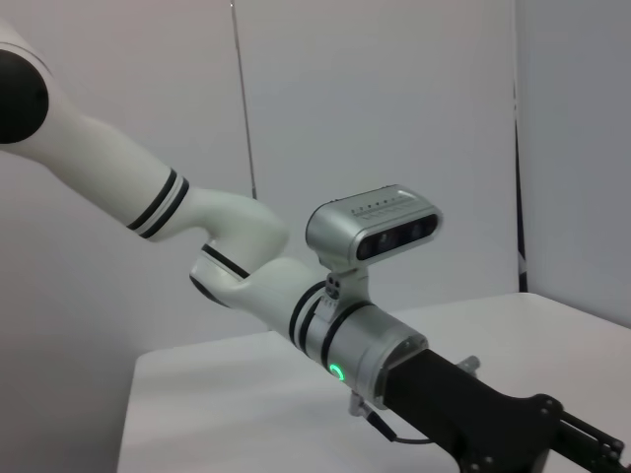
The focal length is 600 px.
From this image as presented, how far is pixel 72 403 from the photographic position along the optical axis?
0.787m

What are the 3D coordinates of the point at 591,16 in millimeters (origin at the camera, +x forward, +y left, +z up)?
(731, -326, 269)

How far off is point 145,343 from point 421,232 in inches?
19.67

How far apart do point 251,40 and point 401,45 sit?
8.17 inches

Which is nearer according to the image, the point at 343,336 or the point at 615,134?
the point at 343,336

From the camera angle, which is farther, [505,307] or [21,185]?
[505,307]

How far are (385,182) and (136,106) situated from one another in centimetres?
35.0

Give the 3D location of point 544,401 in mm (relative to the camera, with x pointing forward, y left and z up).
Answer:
(371, -137, -101)

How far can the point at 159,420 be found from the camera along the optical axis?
599mm

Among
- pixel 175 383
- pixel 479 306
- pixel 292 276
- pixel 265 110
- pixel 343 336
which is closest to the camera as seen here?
pixel 343 336

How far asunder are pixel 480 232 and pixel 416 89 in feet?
0.784

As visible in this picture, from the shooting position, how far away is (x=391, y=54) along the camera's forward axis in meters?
0.824

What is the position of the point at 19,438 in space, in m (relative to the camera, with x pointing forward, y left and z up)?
(0.775, 0.390, -0.258)

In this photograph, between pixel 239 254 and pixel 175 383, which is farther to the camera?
pixel 175 383

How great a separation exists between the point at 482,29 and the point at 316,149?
29.4 centimetres

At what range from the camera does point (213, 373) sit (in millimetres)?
710

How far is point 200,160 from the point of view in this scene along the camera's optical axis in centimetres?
78.3

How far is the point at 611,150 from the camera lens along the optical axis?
73.9 cm

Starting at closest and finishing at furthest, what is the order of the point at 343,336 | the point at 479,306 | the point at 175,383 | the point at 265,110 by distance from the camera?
the point at 343,336 → the point at 175,383 → the point at 265,110 → the point at 479,306

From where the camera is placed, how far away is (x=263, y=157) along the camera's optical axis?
0.803 metres

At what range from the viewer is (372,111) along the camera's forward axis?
0.832 m

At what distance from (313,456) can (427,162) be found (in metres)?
0.495

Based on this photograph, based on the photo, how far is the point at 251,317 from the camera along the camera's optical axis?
2.752ft
